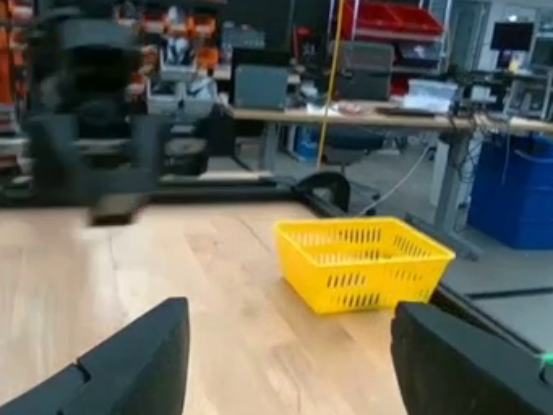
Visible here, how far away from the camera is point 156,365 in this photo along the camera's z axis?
7.6 cm

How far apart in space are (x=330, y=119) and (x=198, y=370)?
211.6cm

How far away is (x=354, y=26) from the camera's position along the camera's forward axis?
12.447ft

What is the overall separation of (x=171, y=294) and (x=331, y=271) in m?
0.155

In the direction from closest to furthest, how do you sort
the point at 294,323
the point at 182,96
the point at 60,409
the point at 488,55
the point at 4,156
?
the point at 60,409 → the point at 4,156 → the point at 294,323 → the point at 182,96 → the point at 488,55

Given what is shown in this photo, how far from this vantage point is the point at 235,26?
4.334 meters

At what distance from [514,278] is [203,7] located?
2.050m

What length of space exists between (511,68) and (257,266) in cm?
493.2

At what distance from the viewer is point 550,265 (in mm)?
3028

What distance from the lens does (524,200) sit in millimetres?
3119

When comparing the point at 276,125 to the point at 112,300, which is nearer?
the point at 112,300

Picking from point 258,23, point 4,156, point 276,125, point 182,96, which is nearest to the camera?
point 4,156

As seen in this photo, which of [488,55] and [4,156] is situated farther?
[488,55]

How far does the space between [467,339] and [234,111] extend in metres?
2.290

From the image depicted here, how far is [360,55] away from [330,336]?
121.23 inches

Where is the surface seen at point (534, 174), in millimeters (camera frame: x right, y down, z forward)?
(1451, -185, 3072)

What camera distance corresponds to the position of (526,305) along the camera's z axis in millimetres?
2493

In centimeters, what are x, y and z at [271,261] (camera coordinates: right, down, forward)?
(-0.7, 6.2, 59.7)

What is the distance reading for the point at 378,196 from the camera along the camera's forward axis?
3704 millimetres

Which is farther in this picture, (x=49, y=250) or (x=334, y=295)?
(x=49, y=250)

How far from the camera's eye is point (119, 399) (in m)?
0.061

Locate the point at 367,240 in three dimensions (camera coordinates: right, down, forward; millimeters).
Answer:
(100, 38, 593)

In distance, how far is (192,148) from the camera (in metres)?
0.434
